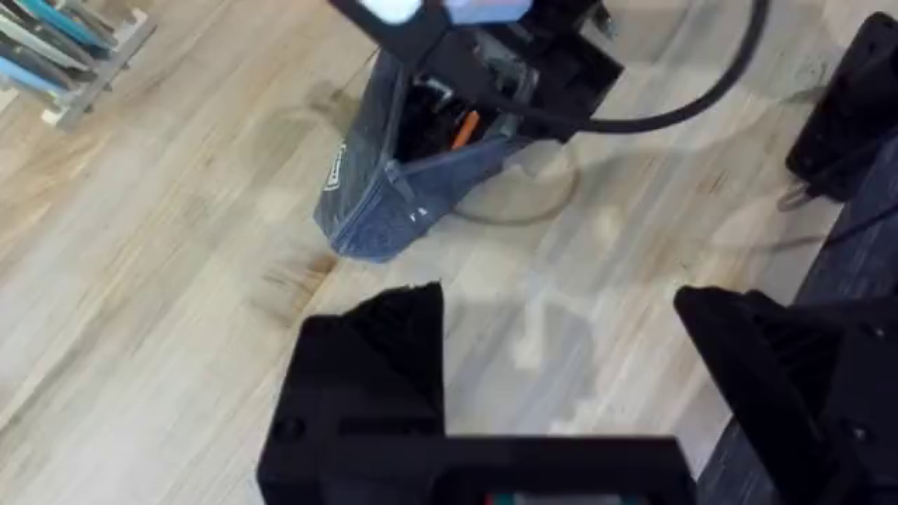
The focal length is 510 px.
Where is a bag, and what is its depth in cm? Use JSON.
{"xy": [394, 190], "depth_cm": 36.4}
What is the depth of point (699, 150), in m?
0.485
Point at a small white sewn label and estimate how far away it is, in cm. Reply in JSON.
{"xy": [331, 184], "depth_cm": 41.7}
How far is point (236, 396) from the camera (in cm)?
42.0
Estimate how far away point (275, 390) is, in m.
0.423
